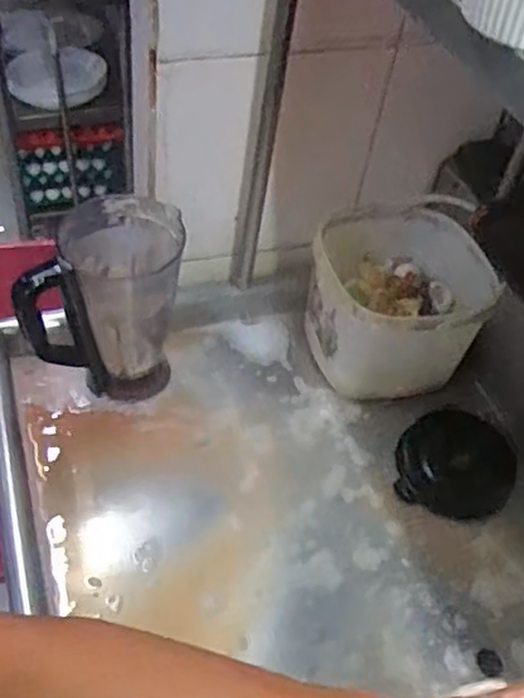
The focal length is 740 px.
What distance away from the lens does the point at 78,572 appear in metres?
0.852

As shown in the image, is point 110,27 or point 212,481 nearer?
point 212,481

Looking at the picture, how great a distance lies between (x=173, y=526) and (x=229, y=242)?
1.349 ft

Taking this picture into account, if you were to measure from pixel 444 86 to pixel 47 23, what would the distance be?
4.129 ft

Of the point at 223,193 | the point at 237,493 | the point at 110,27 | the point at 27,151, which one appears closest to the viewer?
the point at 237,493

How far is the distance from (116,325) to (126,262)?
4.52 inches

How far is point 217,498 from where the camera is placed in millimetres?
897

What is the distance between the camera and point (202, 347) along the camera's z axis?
3.493 feet

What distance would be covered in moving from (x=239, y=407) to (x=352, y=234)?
0.967 feet

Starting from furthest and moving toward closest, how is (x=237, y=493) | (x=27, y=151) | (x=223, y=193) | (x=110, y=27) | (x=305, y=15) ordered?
(x=27, y=151), (x=110, y=27), (x=223, y=193), (x=237, y=493), (x=305, y=15)

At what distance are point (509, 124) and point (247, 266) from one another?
15.37 inches

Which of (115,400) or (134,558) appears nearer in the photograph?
(134,558)

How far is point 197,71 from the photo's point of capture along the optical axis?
2.823 ft

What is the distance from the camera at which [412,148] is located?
99.4cm

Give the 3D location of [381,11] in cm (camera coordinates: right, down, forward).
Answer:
(12.7, -36.4, 81.4)

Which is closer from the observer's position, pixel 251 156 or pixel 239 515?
pixel 239 515

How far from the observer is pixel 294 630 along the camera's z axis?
824mm

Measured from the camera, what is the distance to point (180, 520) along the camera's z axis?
0.882 m

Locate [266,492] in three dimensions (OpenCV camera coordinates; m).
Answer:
(0.004, 0.178, 0.916)

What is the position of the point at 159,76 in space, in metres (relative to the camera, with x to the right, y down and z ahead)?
(-0.120, -0.317, 0.854)

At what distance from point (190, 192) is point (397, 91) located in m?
0.292

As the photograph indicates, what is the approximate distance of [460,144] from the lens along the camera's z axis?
100.0 centimetres

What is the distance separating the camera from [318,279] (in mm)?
1027
